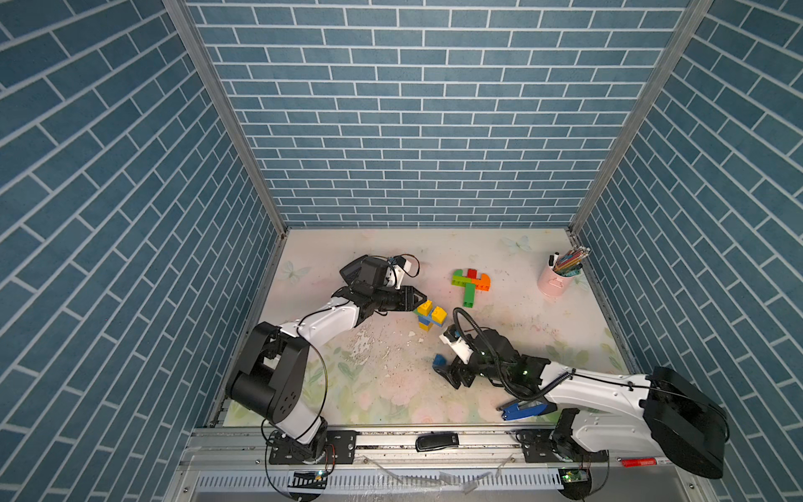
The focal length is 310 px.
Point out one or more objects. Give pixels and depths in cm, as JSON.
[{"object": "lime long lego brick", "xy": [459, 281], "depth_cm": 105.9}, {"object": "orange long lego brick", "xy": [484, 284], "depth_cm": 104.3}, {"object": "coloured pencils bundle", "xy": [568, 264], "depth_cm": 97.0}, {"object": "pink pencil cup", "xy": [553, 284], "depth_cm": 98.3}, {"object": "black usb dongle", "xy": [433, 441], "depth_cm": 73.3}]
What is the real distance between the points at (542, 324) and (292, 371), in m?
0.776
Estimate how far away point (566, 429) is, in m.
0.654
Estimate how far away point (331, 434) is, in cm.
76.6
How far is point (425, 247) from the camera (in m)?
1.178
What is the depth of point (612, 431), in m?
0.558
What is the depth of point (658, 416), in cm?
42.8
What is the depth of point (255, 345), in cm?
47.1
